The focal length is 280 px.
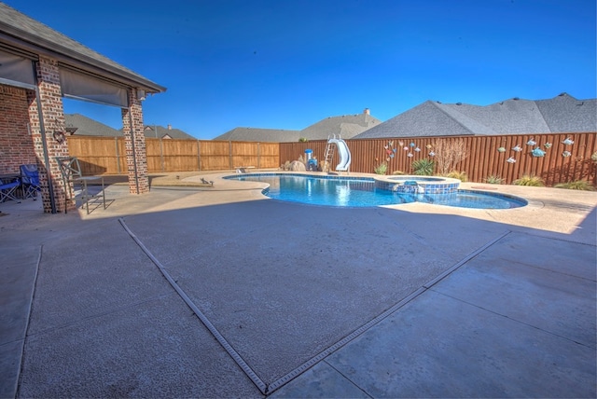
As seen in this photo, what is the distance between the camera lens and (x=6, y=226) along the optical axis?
4.93 metres

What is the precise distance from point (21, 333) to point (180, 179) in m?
11.9

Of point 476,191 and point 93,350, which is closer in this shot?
point 93,350

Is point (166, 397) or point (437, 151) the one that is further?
point (437, 151)

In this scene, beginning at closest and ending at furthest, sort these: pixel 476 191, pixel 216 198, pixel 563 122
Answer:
pixel 216 198 → pixel 476 191 → pixel 563 122

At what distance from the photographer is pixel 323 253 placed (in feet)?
12.2

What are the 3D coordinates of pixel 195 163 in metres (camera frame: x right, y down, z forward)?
(-6.73, -2.35, 18.31)

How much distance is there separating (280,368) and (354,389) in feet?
1.49

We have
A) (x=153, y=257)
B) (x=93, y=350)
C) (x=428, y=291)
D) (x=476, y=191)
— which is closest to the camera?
(x=93, y=350)

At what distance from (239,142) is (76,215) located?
14.9 meters

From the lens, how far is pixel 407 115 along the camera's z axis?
24.1 meters

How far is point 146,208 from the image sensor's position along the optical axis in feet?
21.4

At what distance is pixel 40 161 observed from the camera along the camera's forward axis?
222 inches

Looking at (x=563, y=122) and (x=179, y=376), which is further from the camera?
(x=563, y=122)

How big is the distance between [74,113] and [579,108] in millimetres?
45564

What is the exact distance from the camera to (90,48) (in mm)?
7539

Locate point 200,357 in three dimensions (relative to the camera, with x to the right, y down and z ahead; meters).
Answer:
(-0.63, 1.02, 1.81)

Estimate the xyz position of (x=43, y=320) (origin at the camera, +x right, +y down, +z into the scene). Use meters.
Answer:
(-2.00, 0.95, 2.20)

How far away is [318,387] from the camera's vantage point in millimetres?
1571

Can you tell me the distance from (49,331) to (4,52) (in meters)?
5.54

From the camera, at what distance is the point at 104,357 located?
70.6 inches

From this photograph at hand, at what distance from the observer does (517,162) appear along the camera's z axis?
11969 mm

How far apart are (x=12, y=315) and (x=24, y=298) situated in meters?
0.31
